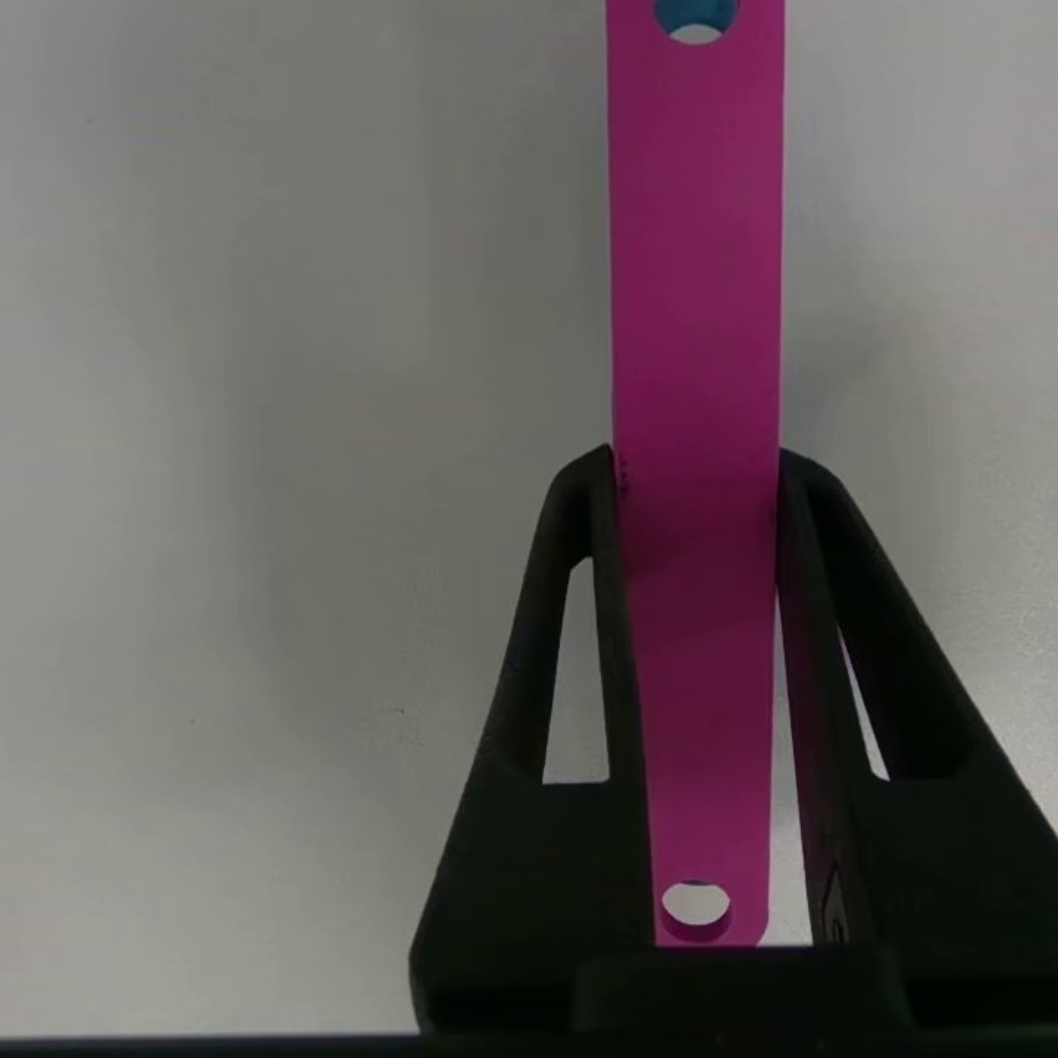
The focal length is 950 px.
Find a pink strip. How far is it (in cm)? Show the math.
Location: (698, 105)
Endpoints: (619, 473), (776, 473)
Size in pixels = 776 - 619 = 157 px
Real size ≈ 1.9 cm
Depth = focal length * real size / size in pixels = 950 * 1.9 / 157 = 11.5 cm
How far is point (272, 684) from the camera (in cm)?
14.6
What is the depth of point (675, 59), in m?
0.105
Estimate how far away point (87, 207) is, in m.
0.134
